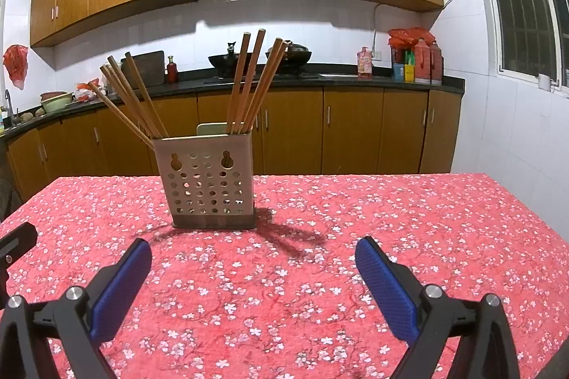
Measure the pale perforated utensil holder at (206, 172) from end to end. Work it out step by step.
Physical size ≈ 12.8 cm
Endpoints: (162, 184), (252, 180)
Apparent size = √((252 − 162)² + (184 − 180)²) = 90 px
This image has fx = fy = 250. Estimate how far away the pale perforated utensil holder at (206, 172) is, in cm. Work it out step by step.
Distance from the camera = focal length × physical size ÷ apparent size = 250 × 12.8 ÷ 90 = 35.6 cm
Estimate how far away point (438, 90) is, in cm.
132.8
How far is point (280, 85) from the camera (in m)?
1.382
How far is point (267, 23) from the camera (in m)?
1.711
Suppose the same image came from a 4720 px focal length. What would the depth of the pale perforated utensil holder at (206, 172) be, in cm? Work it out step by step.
Distance from the camera = focal length × physical size ÷ apparent size = 4720 × 12.8 ÷ 90 = 671.3 cm
